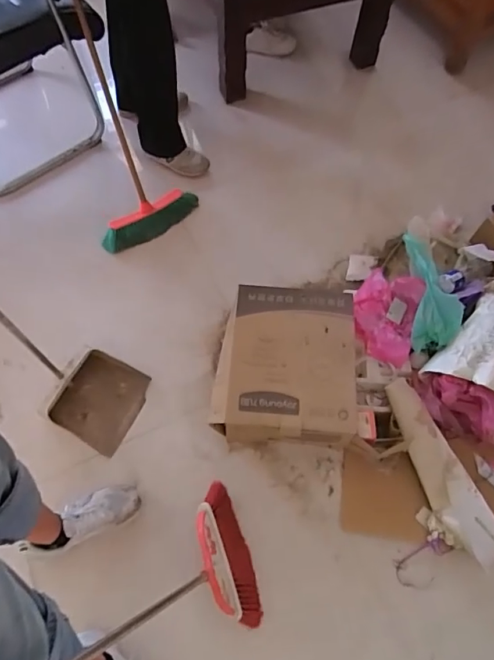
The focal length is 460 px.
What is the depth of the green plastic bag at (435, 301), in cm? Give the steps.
Edge pixels: (420, 239), (430, 354)
True size ≈ 34.3 cm
Size in pixels = √((430 − 420)² + (354 − 239)²) = 115 px
Depth = focal length × true size ÷ size in pixels = 460 × 34.3 ÷ 115 = 137.2 cm
